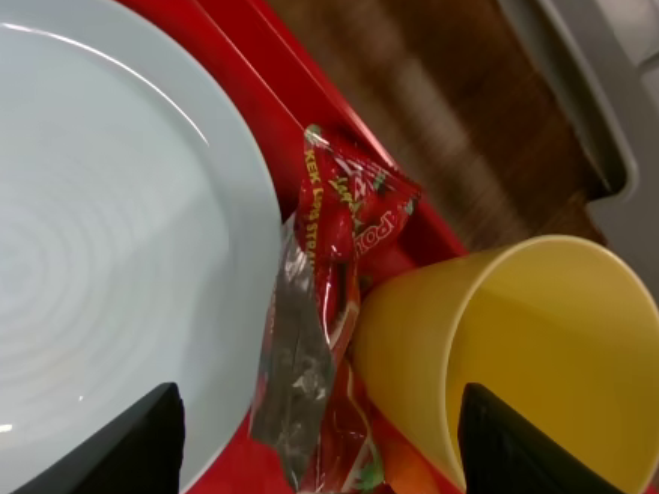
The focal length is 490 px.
The yellow cup at pixel x=551, y=356 is not as close as the red wrapper at pixel x=340, y=249 to which side edge of the photo, left or right?
a) right b) left
b
If a divider were set up midway between the yellow cup at pixel x=551, y=356 and the red wrapper at pixel x=340, y=249, which compartment would the red wrapper at pixel x=340, y=249 end up in, from the camera's view: left or right?
a) right b) left
b
In top-left-origin pixel coordinates, would checking whether the y of the red wrapper at pixel x=340, y=249 exceeds the y of the yellow cup at pixel x=551, y=356 return true?
a) yes b) no
b
